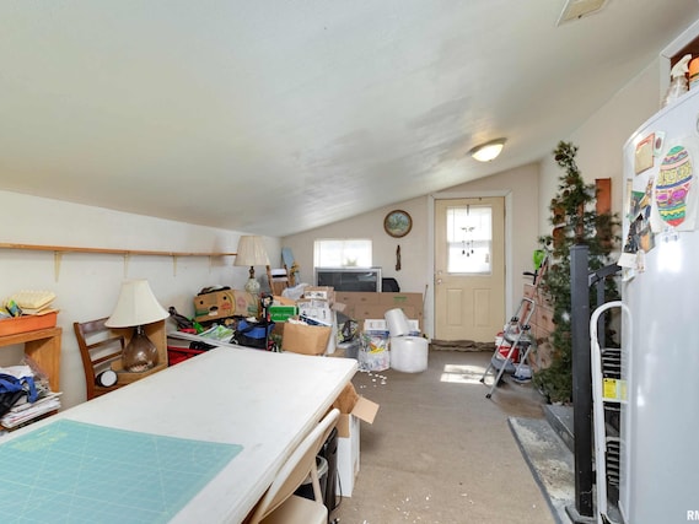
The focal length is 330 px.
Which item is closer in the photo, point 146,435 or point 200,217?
point 146,435

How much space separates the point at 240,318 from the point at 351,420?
5.17 ft

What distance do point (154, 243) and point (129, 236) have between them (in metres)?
0.24

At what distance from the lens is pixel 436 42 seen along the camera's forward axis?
4.25 ft

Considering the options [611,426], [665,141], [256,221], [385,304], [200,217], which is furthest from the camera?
[385,304]

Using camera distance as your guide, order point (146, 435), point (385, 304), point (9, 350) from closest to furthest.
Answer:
point (146, 435) → point (9, 350) → point (385, 304)

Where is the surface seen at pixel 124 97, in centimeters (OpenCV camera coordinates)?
(-74, -54, 104)

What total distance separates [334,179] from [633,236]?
73.1 inches

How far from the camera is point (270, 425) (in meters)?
0.98

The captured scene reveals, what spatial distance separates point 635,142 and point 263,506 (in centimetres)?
167

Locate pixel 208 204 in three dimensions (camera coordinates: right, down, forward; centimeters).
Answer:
(-106, -43, 237)

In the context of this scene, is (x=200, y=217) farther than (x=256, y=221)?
No

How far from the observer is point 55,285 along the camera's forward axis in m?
1.68

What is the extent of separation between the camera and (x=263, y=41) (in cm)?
98

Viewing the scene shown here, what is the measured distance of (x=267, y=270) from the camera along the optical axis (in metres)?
3.94

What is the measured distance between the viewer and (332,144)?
188cm

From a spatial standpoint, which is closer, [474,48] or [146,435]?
[146,435]

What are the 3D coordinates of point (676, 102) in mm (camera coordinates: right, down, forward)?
(983, -483, 1038)

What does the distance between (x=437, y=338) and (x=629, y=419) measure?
359cm

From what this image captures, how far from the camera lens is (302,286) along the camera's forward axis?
408 cm

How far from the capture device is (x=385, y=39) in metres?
1.15

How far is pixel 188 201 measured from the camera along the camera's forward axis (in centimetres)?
221

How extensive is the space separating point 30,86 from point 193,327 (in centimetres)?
201
